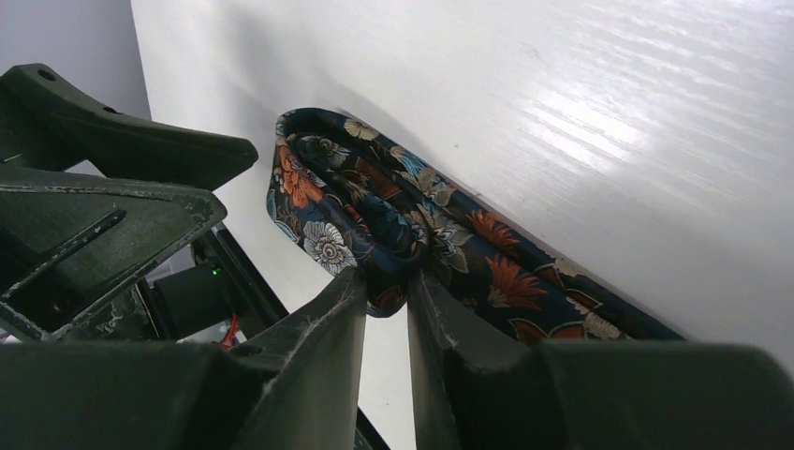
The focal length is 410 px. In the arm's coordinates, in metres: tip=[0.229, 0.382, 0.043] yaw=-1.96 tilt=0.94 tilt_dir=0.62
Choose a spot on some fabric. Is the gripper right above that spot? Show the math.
Fabric: at (365, 206)
Going straight down, the gripper lands at: (445, 246)
Gap right in the image ~ -0.014 m
Gap up in the image ~ 0.023 m
Image right, in the arm's axes = (cos(yaw), sin(yaw)) = (cos(-1.96), sin(-1.96)) = (-0.379, -0.925)
Image up, in the arm's axes = (-sin(yaw), cos(yaw)) = (0.925, -0.379)
Move = gap right * image right + gap up * image up = -0.014 * (-0.379, -0.925) + 0.023 * (0.925, -0.379) = (0.027, 0.004) m
Goal = tip + move = (0.229, 0.382) + (0.027, 0.004) = (0.256, 0.386) m
Length of the move = sqrt(0.027**2 + 0.004**2) = 0.027 m
Lined up (within 0.02 m)? 0.027 >= 0.02, so no
